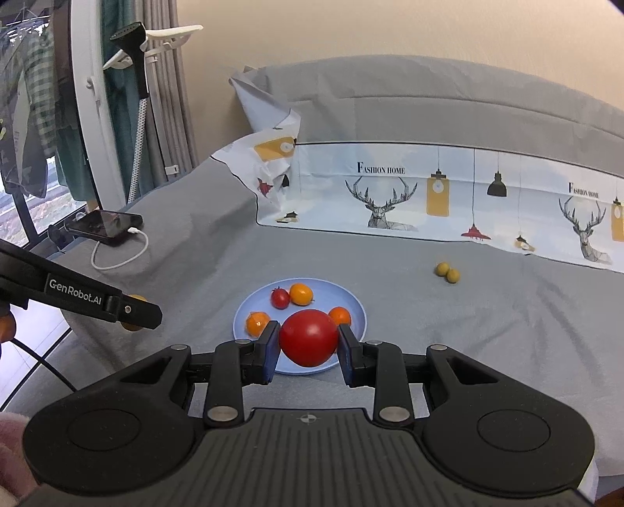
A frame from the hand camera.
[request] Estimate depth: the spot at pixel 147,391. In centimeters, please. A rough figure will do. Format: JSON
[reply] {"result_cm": 6}
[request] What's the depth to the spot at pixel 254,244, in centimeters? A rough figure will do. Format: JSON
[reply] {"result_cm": 64}
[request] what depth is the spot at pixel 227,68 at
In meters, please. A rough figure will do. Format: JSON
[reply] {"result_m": 0.86}
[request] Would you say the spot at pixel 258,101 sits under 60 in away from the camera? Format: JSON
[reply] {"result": true}
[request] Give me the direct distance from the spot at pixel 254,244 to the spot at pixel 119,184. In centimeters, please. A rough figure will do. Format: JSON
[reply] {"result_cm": 75}
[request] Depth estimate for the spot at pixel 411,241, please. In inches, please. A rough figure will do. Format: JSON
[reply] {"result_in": 24}
